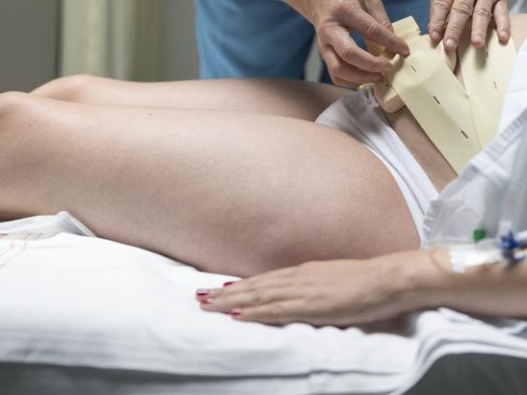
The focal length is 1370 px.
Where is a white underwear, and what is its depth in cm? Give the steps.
Position in the image: (382, 147)
Edge pixels: (344, 97), (427, 207)
Size in pixels = sqrt((427 - 344)^2 + (207 - 97)^2) = 138 px
Actual size: about 24.0 cm
Distance = focal length * actual size / size in pixels = 1370 * 24.0 / 138 = 238.3 cm
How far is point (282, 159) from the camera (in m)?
2.228
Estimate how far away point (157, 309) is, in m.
2.043
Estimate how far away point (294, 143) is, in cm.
226.1
